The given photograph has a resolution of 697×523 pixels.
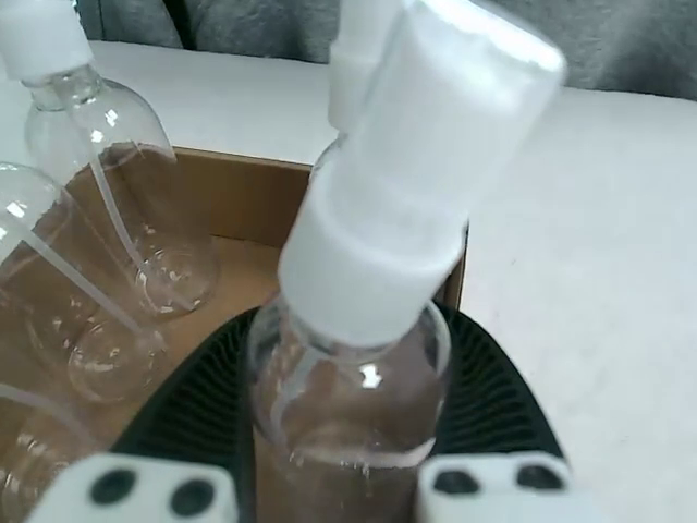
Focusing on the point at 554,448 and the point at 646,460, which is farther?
the point at 646,460

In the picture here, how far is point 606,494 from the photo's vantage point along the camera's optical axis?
0.559 feet

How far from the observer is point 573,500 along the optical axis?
7.2 cm

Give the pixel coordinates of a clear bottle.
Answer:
(349, 409)

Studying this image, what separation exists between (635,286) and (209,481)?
0.703 feet

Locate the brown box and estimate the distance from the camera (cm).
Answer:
[234,191], 21.5 cm

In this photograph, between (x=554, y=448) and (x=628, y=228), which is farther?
(x=628, y=228)

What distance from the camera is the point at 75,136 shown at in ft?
0.51

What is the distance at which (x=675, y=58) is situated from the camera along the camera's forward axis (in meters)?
0.29

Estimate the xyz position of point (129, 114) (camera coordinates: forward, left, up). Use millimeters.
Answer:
(167, 78, 50)

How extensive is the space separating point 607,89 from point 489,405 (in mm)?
295

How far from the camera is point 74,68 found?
0.14m

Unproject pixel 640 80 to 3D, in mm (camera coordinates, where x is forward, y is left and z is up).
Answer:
(303, -173, 112)

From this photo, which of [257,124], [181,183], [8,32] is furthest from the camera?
[257,124]

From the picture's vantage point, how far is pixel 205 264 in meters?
0.23

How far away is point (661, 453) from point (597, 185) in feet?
0.47

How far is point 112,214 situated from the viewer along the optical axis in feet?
0.58

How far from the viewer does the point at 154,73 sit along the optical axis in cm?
35.9

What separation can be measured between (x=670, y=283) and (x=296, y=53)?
0.941ft
